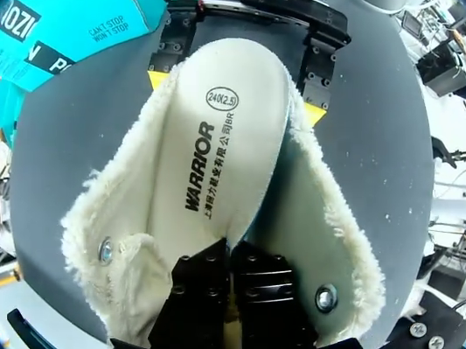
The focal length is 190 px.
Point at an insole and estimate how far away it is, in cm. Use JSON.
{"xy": [226, 118], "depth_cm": 8.6}
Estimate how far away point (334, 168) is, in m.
0.128
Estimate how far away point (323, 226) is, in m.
0.063
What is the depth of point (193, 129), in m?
0.089
